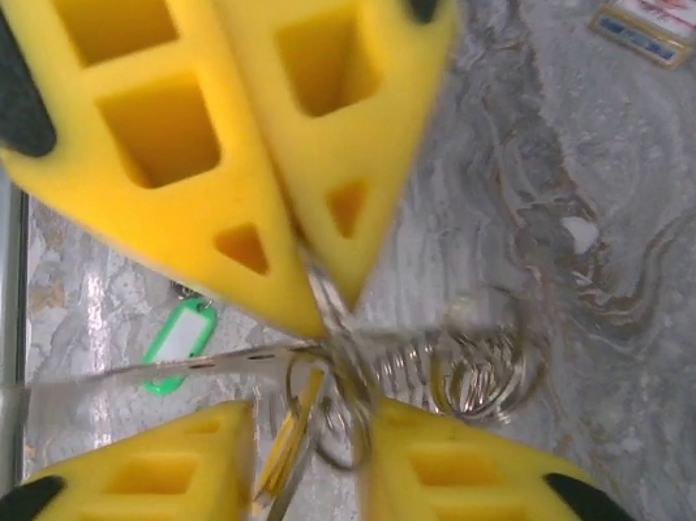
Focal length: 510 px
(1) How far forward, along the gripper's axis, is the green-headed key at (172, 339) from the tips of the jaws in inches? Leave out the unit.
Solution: 5.1
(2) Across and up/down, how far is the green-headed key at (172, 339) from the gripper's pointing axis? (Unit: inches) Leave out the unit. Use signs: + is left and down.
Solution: (2.4, 3.2)
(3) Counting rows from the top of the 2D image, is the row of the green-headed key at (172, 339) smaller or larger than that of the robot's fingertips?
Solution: smaller
